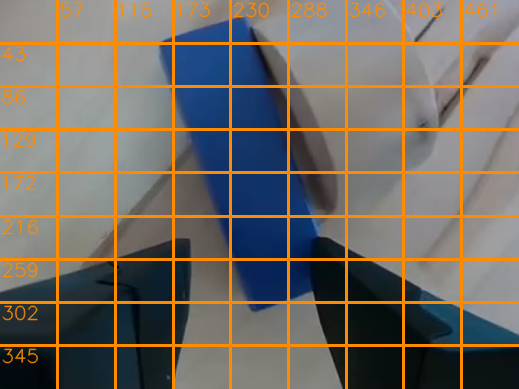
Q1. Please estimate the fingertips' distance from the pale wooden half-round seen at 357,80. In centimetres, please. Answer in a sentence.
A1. The distance from the fingertips to the pale wooden half-round seen at 357,80 is 5.1cm.

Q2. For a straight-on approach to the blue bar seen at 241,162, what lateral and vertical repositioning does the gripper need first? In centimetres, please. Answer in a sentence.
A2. To face the blue bar seen at 241,162 head-on, the hand should translate 0.3cm to the left and 2.5cm up.

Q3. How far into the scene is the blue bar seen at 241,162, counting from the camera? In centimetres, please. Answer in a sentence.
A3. The blue bar seen at 241,162 sits 10.5cm from the camera.

